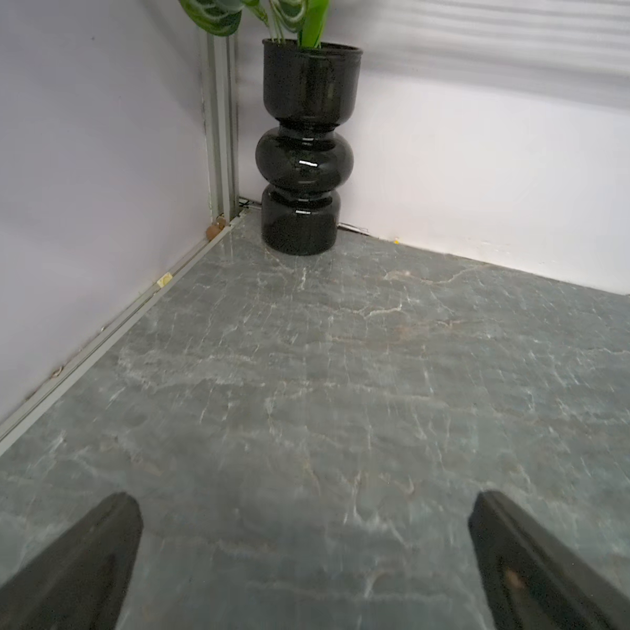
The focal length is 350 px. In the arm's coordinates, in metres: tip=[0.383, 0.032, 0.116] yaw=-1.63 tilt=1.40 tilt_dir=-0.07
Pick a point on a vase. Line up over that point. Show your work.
Vase: at (303, 164)
Going straight down, the gripper lands: below the image
Offset right in the image: about 0.006 m
Offset up in the image: about 0.307 m
Image right, in the arm's axes = (cos(yaw), sin(yaw)) = (cos(-1.63), sin(-1.63)) = (-0.059, -0.998)
Image up, in the arm's axes = (-sin(yaw), cos(yaw)) = (0.998, -0.059)
Move = offset right * image right + offset up * image up = 0.006 * (-0.059, -0.998) + 0.307 * (0.998, -0.059) = (0.306, -0.024) m
New position = tip + move = (0.383, 0.032) + (0.306, -0.024) = (0.689, 0.008) m
Length of the move = sqrt(0.306^2 + (-0.024)^2) = 0.307 m
Lined up before moving (within 0.02 m)? 0.307 >= 0.02, so no
